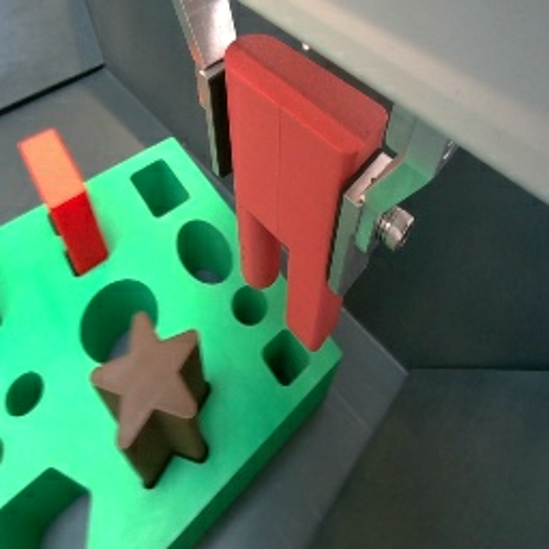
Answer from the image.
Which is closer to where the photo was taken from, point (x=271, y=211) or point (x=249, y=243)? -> point (x=271, y=211)
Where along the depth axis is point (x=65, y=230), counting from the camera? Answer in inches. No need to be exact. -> 9 inches
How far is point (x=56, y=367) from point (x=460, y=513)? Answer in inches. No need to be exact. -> 10 inches
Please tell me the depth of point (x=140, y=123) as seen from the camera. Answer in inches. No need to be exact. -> 16 inches
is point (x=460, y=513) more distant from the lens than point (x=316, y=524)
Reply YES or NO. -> NO
